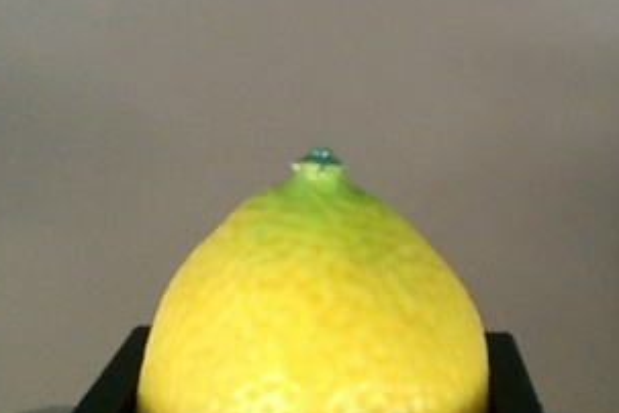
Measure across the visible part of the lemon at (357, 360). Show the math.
Real size ≈ 5.5 cm
Edges: (144, 360), (485, 360)
Apparent size = 485 - 144 = 341 px
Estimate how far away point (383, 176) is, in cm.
46.4
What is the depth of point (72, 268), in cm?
47.2
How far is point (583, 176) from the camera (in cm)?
46.5
